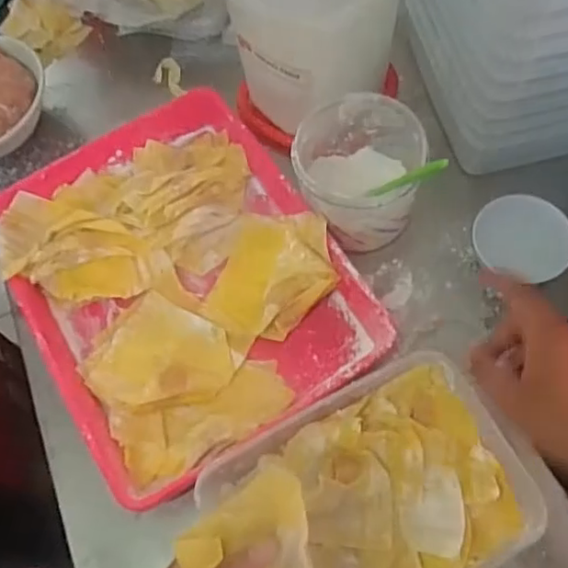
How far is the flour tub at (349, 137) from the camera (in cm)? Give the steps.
Endpoints: (361, 91), (360, 252)
Physical size: about 15.9 cm
Apparent size = sqrt((361 - 360)^2 + (252 - 91)^2) = 161 px
Focal length: about 610 px
Distance from the camera = focal length * physical size / apparent size = 610 * 15.9 / 161 = 60.2 cm
